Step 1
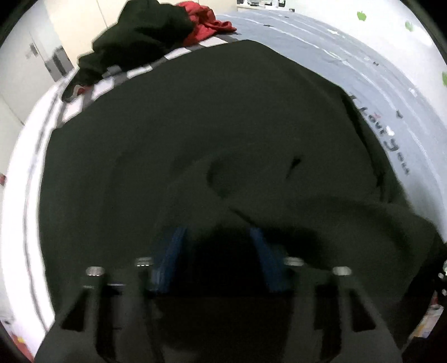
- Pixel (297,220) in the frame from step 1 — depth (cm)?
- 13.9 centimetres
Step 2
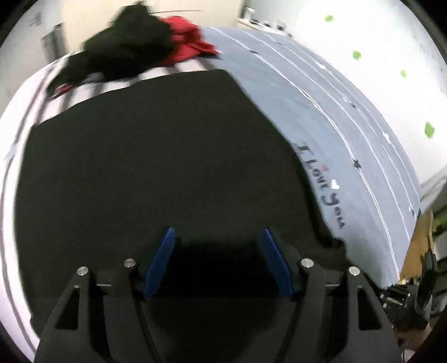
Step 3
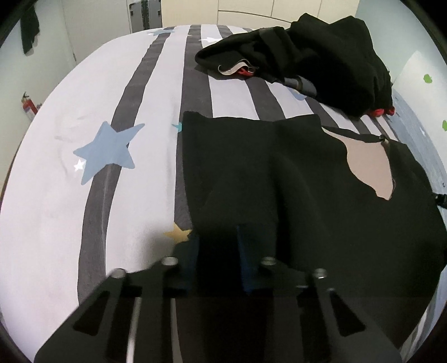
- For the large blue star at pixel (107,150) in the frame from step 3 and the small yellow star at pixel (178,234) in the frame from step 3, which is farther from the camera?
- The large blue star
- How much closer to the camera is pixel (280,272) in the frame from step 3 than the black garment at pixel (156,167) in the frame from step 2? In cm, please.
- 15.0 centimetres
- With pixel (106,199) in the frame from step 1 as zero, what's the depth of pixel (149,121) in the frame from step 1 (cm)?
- 3.5 centimetres
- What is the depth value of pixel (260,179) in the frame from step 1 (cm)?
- 15.9 centimetres
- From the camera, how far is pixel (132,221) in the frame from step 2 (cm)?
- 18.1 centimetres
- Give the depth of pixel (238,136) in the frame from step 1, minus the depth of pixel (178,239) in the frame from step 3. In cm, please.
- 6.3 centimetres
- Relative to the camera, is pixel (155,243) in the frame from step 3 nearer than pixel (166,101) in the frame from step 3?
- Yes
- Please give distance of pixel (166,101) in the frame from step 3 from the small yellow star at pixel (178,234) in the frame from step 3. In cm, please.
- 16.0 centimetres
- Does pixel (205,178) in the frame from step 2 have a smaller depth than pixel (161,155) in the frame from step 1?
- No
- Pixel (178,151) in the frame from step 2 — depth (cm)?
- 23.6 centimetres
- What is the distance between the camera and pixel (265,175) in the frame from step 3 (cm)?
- 14.2 centimetres
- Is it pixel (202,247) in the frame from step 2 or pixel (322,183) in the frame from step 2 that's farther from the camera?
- Pixel (322,183) in the frame from step 2
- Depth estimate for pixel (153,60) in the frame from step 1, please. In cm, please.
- 30.8 centimetres
